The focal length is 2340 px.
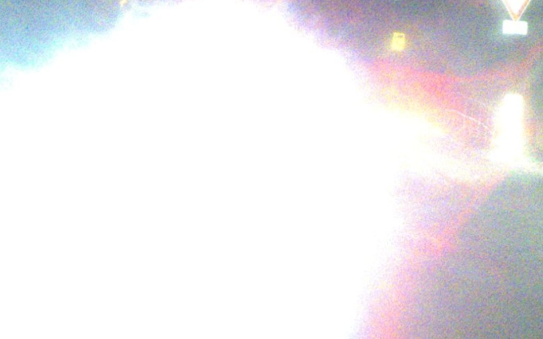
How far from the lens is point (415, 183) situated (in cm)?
2526

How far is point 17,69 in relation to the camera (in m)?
40.4

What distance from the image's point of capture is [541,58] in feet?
132

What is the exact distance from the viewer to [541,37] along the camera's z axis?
1581 inches

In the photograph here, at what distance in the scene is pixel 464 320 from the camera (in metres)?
15.5

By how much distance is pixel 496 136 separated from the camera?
132ft
